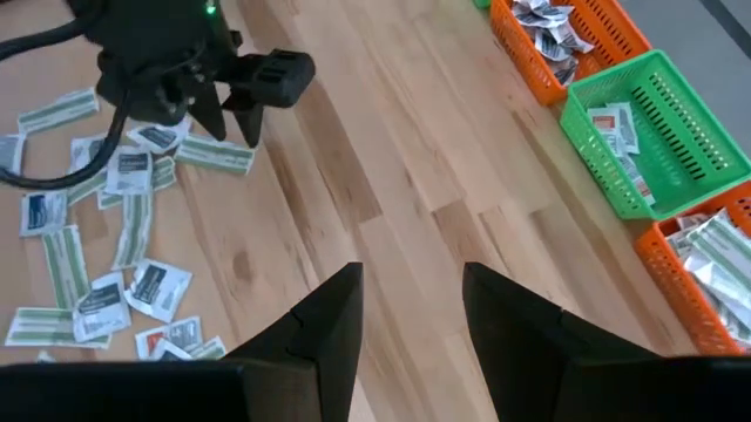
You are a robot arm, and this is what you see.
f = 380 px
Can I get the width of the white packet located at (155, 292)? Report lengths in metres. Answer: 0.053m
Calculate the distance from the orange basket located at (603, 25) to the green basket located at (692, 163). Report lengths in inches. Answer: 7.0in
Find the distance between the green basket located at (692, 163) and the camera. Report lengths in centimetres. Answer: 38.7cm
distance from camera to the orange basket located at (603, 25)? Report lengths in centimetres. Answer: 41.9cm
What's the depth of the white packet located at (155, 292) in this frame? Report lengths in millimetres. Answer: 370mm
